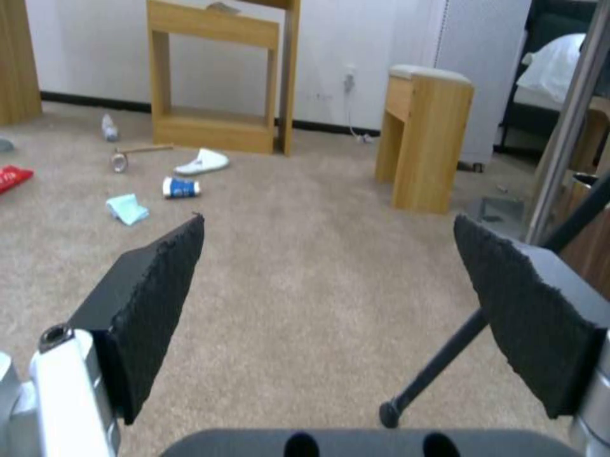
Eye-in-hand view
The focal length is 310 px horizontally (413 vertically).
Of point (470, 156) and point (504, 330), which lies nearer to the camera? Reply in plain English. Closer: point (504, 330)
In this picture, how far from the camera is point (545, 317), in cm? No need to be exact. Reply in plain English. The camera is 8 centimetres from point (545, 317).
how far is it point (470, 156) to point (67, 107)
In cm, please. No need to be exact. Reply in plain English. roughly 243 centimetres
